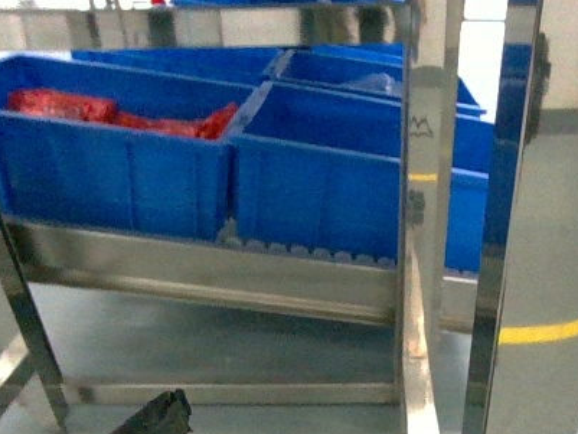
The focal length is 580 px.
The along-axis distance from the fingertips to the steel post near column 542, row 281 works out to 3.7 inches.
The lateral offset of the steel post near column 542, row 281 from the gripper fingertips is 2.0 inches to the right.
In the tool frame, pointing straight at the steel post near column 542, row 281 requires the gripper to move down.
